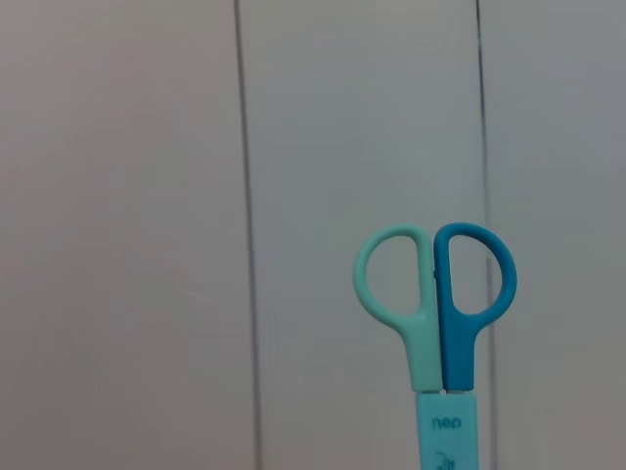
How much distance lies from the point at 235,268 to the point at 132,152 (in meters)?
0.12

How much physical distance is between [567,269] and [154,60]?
0.47m

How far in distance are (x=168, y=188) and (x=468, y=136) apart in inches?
11.94

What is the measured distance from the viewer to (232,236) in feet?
1.51

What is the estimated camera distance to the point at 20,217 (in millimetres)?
450

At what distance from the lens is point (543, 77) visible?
64.2 cm

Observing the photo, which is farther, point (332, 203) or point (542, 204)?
point (542, 204)

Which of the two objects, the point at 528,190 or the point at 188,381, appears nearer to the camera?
the point at 188,381

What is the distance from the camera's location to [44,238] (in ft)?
1.47

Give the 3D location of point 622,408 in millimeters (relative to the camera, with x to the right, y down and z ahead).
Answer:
(333, 181, 634)

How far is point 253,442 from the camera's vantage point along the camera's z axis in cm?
45.2

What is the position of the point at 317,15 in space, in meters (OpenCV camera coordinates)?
(0.009, -0.177, 0.478)

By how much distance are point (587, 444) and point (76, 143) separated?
600 millimetres

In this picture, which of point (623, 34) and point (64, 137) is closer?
point (64, 137)

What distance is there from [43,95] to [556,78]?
0.50 m

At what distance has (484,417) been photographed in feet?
1.98

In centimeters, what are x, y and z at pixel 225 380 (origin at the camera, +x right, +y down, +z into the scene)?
(-6.1, 10.8, 45.3)

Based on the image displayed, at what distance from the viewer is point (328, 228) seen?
1.541ft

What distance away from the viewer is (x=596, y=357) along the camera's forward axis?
0.64 meters

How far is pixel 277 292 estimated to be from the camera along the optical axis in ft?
1.52
